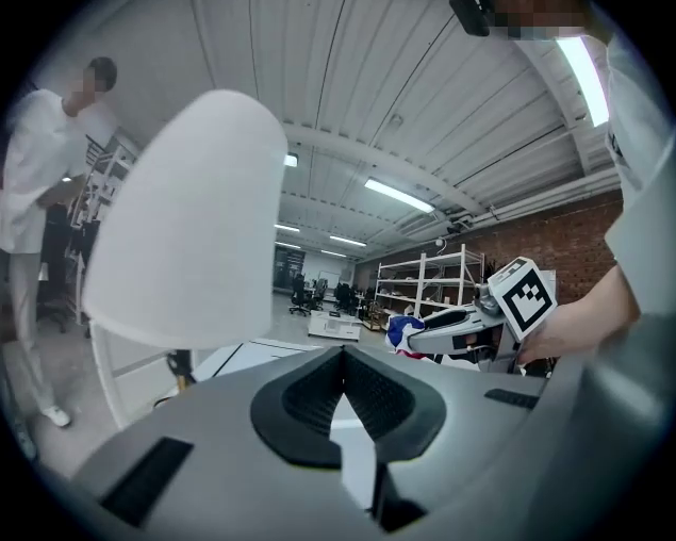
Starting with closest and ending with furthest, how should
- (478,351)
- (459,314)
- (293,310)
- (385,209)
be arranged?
(478,351), (459,314), (385,209), (293,310)

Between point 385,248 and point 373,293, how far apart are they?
5.314 ft

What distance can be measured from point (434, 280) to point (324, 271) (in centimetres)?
377.8

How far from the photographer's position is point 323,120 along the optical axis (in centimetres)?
149.2

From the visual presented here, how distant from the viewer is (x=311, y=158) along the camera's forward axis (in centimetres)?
219.3

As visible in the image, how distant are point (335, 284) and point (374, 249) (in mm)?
1847

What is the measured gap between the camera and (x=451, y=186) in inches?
81.11

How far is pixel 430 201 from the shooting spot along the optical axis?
263.5 cm

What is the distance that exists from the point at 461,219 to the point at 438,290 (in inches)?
60.75

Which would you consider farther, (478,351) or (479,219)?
(479,219)

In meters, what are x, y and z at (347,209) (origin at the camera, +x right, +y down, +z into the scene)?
(0.228, -1.473, 3.701)

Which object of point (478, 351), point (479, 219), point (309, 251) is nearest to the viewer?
point (478, 351)

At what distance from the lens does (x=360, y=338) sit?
10.868 ft

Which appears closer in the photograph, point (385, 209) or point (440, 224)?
point (440, 224)

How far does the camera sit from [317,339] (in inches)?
113.25

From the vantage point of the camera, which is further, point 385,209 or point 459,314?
point 385,209

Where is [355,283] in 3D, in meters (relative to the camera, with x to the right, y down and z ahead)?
(0.622, 0.489, 5.824)

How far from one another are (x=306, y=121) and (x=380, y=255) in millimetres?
4612

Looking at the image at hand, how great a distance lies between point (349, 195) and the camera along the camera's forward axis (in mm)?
3124

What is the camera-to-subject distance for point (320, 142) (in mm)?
1681

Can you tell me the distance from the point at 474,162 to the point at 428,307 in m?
2.884

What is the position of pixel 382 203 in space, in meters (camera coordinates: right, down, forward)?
(0.944, -1.412, 3.181)

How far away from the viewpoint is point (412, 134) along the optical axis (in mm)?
1444
